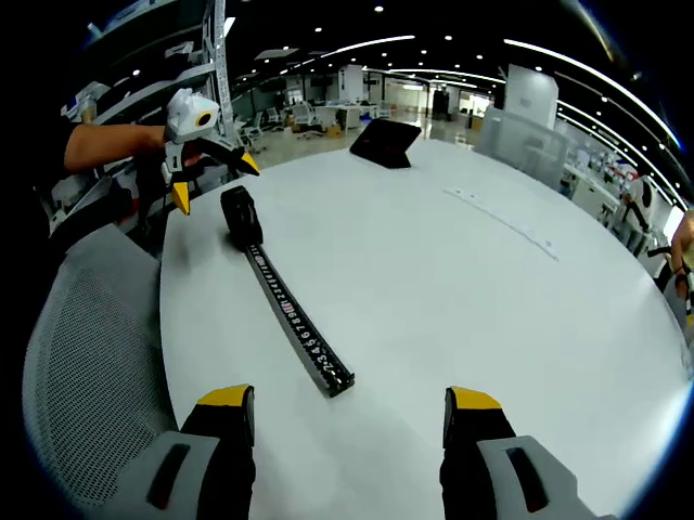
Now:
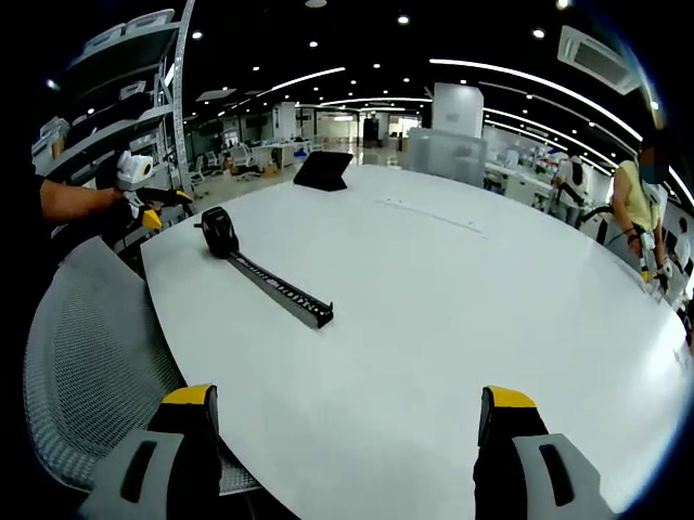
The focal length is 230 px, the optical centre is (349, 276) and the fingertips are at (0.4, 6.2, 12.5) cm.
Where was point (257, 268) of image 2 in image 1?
[275, 273]
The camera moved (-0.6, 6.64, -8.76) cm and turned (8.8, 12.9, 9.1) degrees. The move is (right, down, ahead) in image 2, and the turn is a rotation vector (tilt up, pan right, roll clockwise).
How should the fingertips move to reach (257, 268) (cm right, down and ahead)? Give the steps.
In image 1: (275, 273)
Lens distortion: small
Without the rotation = (275, 273) rotated by (-8.8, -12.9, -9.1) degrees = (214, 328)
Parallax in y = 328 - 268 = 60 px
Pixels from centre = 328 - 276 = 52 px
Depth = (focal length × move down - pixels from centre × move ahead) / parallax = (230 × 6.64 - 52 × (-8.76)) / 60 = (1527.2 - (-455.52)) / 60 = 1982.72 / 60 = 33.0 cm
Right of the camera ≈ -13.9 cm
Down from the camera ≈ -1.3 cm
From the fingertips = (right, down, depth) - fingertips = (-13.9, -1.3, 33.0) - (0.4, 6.2, 12.5) = (-14.3, -7.5, 20.5) cm
If I closed now, would that point be between the fingertips? no
